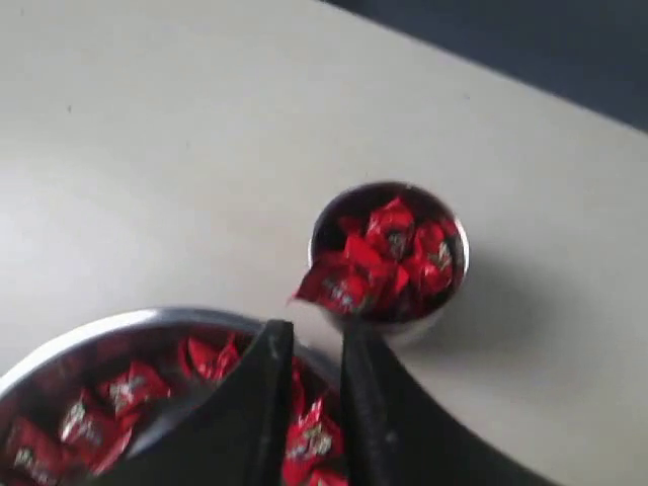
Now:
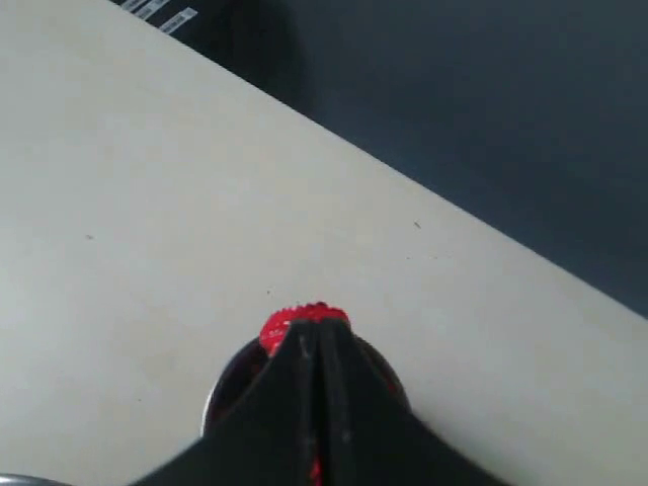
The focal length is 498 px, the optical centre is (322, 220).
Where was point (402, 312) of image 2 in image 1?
[463, 165]
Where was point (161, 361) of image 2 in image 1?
[265, 225]
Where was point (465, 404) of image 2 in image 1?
[523, 234]
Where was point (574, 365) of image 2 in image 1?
[626, 191]
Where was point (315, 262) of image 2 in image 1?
[381, 131]
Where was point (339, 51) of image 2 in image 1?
out of view
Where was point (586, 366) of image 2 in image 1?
[638, 191]
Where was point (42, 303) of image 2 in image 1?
[165, 190]
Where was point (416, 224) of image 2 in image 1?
[472, 83]
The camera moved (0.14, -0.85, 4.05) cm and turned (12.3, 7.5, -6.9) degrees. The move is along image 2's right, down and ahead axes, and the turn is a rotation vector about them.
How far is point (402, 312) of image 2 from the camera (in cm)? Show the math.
Same point in image 1: (463, 165)
Lens distortion: small
Corrected for the turn = (463, 165) rotated by (-12.3, -7.5, 6.9) degrees = (394, 285)
Disparity in y = 285 - 312 = -27 px
Pixels from centre = 285 - 220 = 65 px
Depth = (focal length × move down - pixels from centre × move ahead) / disparity = (498 × (-0.85) - 65 × 4.05) / (-27) = (-423.3 - 263.25) / (-27) = -686.55 / (-27) = 25.4 cm
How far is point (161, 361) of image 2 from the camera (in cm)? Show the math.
Same point in image 1: (265, 225)
Lens distortion: small
Corrected for the turn = (265, 225) rotated by (-12.3, -7.5, 6.9) degrees = (188, 324)
Disparity in y = 324 - 361 = -37 px
Pixels from centre = 324 - 220 = 104 px
Depth = (focal length × move down - pixels from centre × move ahead) / disparity = (498 × (-0.85) - 104 × 4.05) / (-37) = (-423.3 - 421.2) / (-37) = -844.5 / (-37) = 22.8 cm
